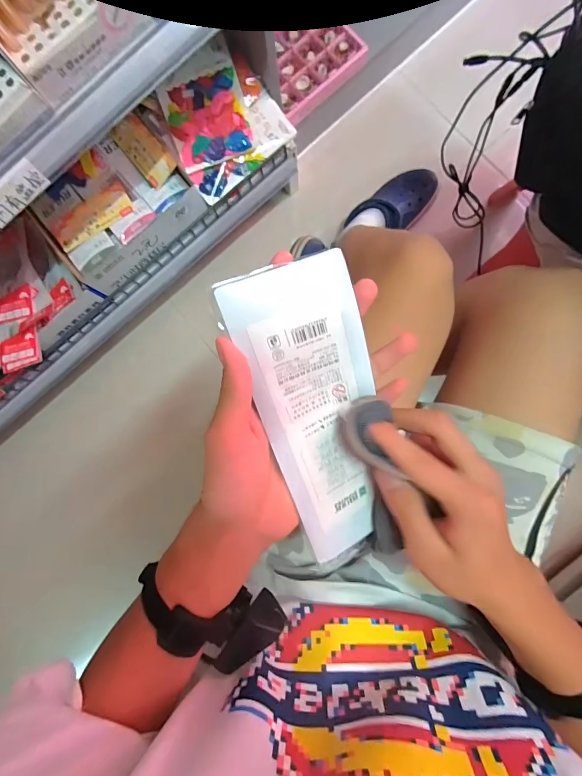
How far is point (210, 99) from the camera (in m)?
0.669
